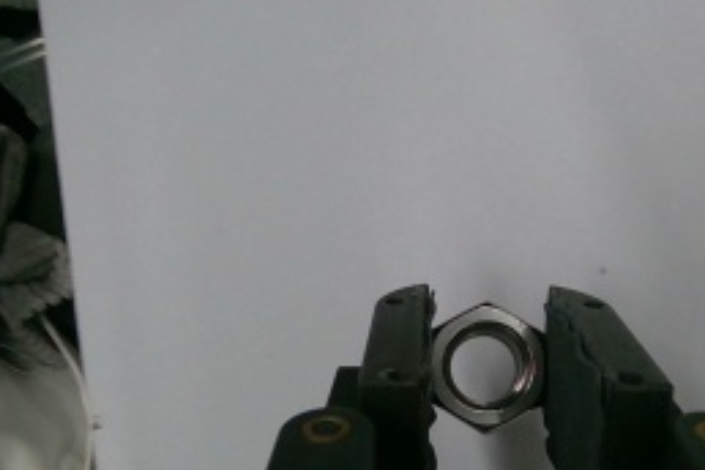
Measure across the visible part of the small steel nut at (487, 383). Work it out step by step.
True size ≈ 2.2 cm
Edge pixels: (487, 304), (487, 430)
Size in pixels = 430 - 304 = 126 px
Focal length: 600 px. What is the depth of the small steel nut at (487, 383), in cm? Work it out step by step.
Distance = focal length * true size / size in pixels = 600 * 2.2 / 126 = 10.5 cm
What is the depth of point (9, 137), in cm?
25.8
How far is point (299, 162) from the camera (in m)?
0.16
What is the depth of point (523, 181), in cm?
14.7
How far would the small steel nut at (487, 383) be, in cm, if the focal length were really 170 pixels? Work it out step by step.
Distance = focal length * true size / size in pixels = 170 * 2.2 / 126 = 3.0 cm
